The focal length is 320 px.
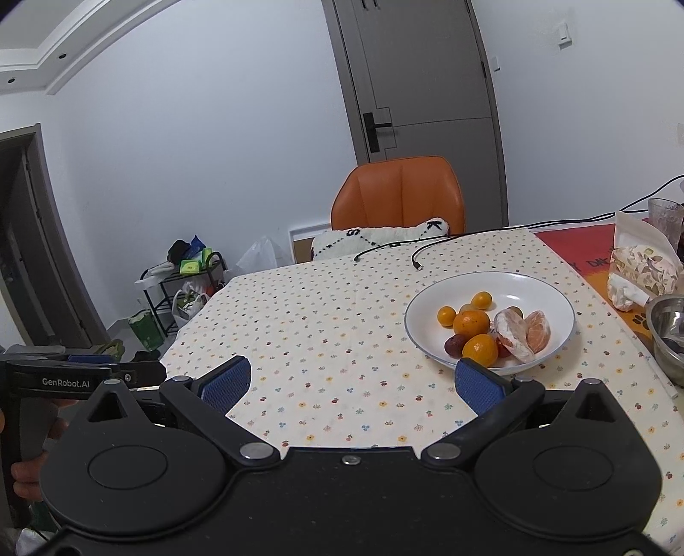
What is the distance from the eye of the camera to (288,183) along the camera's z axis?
5.969 feet

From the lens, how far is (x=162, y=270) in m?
1.864

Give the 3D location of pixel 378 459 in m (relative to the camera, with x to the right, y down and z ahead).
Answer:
(0.005, 0.034, 0.056)

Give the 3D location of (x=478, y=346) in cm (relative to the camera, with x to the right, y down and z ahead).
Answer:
(12.5, 6.2, 29.6)

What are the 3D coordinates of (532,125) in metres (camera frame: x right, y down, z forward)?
(0.857, -0.751, 1.214)

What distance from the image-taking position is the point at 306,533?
37 millimetres

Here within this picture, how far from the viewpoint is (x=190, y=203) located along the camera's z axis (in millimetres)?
1881

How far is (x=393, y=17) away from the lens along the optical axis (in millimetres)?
1347

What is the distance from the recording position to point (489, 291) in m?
0.417

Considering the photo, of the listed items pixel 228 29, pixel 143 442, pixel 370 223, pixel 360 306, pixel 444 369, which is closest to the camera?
pixel 143 442

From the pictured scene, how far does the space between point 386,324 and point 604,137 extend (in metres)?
1.005

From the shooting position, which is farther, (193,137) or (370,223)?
(193,137)

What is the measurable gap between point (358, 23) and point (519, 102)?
0.991 m

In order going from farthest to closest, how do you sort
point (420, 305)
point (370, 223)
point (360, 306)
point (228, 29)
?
1. point (228, 29)
2. point (370, 223)
3. point (360, 306)
4. point (420, 305)

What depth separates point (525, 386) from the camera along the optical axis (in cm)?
8.1

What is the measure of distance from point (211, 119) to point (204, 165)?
0.301 metres

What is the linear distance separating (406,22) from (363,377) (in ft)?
6.259

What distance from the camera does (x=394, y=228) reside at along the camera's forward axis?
1027 mm

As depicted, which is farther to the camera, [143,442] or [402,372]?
[402,372]

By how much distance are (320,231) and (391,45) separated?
1.199 metres

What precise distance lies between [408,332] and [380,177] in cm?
85.4

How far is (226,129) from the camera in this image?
1.679 m

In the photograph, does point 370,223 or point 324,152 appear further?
point 324,152
